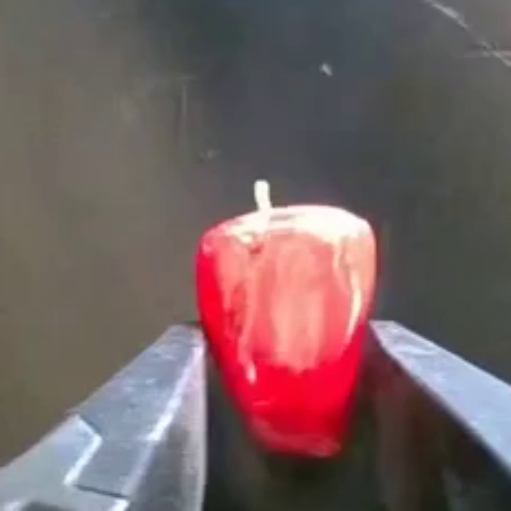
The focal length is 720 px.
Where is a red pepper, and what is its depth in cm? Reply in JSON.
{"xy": [284, 257], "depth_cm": 9.8}
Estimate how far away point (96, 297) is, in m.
0.127
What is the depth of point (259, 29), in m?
0.146
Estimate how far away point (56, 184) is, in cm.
13.5
